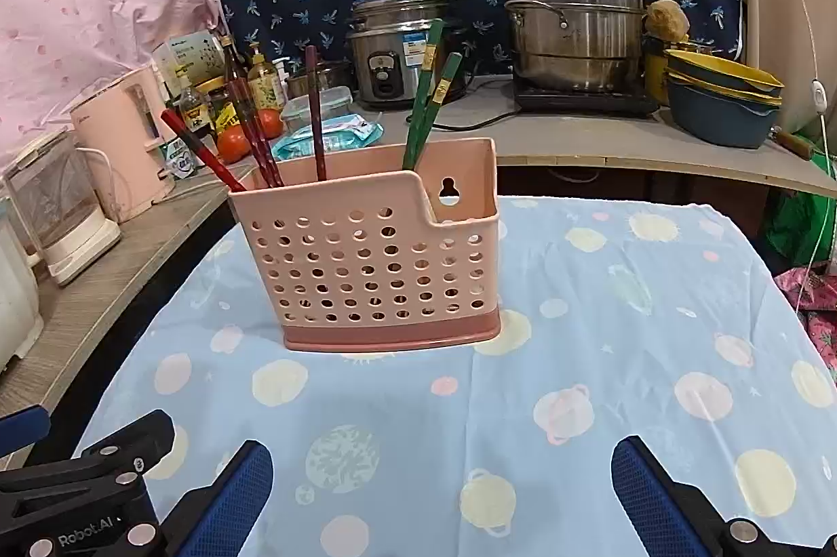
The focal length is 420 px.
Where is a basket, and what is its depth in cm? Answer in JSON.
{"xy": [378, 255], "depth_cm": 28.0}
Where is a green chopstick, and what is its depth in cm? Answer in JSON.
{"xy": [438, 23], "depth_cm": 22.2}
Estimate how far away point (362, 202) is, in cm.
25.3
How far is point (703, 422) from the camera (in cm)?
24.9
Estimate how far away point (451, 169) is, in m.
0.30
